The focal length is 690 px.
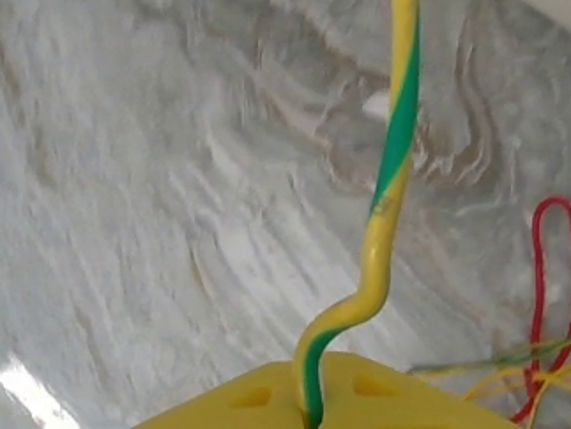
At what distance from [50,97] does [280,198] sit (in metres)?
0.13

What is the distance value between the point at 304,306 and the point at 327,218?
39 millimetres

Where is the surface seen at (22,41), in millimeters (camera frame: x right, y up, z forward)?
(-136, 90, 352)

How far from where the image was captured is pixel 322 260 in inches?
11.94

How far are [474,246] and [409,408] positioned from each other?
224 mm

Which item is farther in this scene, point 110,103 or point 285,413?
point 110,103

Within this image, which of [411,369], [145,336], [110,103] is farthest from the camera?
[110,103]

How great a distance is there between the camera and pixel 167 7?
339mm

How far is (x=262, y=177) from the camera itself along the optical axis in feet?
1.03

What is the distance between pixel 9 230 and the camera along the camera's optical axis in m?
0.34

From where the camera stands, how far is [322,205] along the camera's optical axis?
30.7cm

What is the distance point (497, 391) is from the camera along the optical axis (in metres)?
0.28

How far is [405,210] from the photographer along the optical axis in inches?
11.80

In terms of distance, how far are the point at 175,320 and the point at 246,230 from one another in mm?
50

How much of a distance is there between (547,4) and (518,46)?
0.03m

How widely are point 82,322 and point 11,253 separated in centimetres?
5.0

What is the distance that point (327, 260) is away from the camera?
30.3cm

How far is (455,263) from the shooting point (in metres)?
0.29

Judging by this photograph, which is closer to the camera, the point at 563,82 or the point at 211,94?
the point at 563,82

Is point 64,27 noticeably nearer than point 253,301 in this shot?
No

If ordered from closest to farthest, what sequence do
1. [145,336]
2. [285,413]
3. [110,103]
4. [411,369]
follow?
[285,413], [411,369], [145,336], [110,103]

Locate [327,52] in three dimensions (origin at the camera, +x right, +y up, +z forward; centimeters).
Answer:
(2.0, 7.7, 31.9)

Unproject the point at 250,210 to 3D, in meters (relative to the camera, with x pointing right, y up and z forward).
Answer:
(-0.016, 0.002, 0.313)
